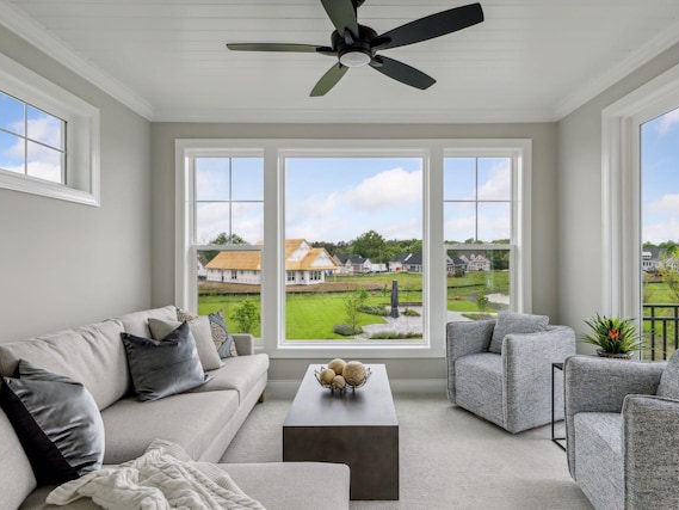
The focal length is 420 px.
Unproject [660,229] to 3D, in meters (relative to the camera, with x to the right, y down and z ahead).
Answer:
(2.15, -0.17, 2.77)

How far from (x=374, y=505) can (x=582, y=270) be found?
2.54 m

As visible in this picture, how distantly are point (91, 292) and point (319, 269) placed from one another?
1.89 meters

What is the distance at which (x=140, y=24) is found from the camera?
246 centimetres

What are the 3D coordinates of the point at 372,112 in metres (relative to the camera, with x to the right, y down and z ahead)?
(0.31, -1.29, 3.84)

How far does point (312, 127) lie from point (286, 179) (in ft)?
1.80

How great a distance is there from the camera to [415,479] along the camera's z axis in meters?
2.41

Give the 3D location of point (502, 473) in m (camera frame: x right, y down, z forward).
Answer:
(0.96, 1.28, 2.46)

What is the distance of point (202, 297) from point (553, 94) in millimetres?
3595

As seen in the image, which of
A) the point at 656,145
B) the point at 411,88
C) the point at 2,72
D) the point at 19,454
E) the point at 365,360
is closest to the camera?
the point at 19,454

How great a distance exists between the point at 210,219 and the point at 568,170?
3310 millimetres

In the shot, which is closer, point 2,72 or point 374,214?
point 2,72

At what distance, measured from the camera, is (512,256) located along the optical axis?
401 cm

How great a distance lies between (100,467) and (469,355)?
272 cm

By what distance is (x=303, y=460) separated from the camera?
217cm

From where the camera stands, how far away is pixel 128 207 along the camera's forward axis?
3598 millimetres

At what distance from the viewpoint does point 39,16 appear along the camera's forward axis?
7.90 feet

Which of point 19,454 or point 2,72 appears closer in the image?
point 19,454

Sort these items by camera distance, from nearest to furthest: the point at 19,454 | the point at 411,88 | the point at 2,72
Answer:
the point at 19,454, the point at 2,72, the point at 411,88

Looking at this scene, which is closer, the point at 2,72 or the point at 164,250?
the point at 2,72

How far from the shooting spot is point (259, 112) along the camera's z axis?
3.89 meters

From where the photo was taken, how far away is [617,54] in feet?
9.06

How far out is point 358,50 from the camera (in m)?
2.05
